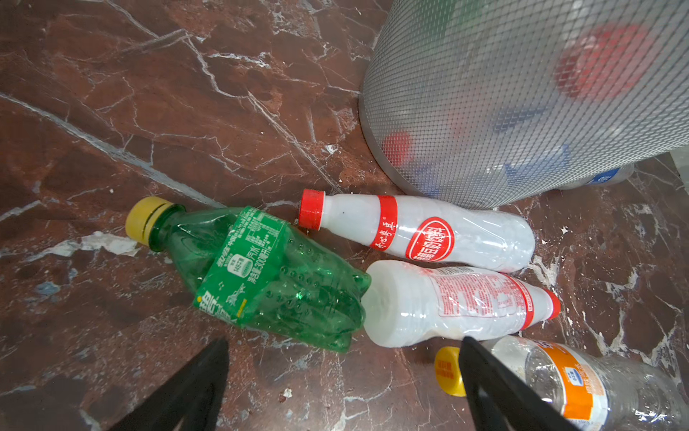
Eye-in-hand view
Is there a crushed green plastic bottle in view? yes
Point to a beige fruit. no beige fruit in this image
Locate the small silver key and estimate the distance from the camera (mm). not in this picture
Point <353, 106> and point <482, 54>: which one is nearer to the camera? point <482, 54>
